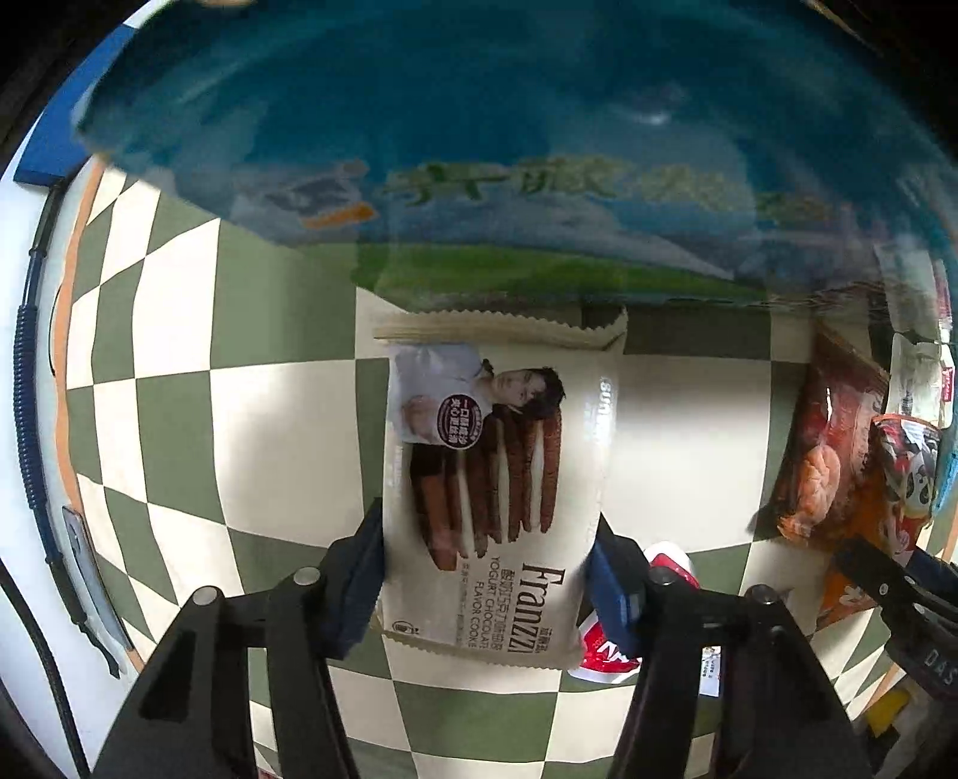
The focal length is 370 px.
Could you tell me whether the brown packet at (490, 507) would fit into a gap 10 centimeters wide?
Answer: Yes
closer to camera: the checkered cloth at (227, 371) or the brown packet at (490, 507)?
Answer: The brown packet is the nearer one.
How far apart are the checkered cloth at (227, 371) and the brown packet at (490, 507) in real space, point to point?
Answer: Estimated: 121 millimeters.
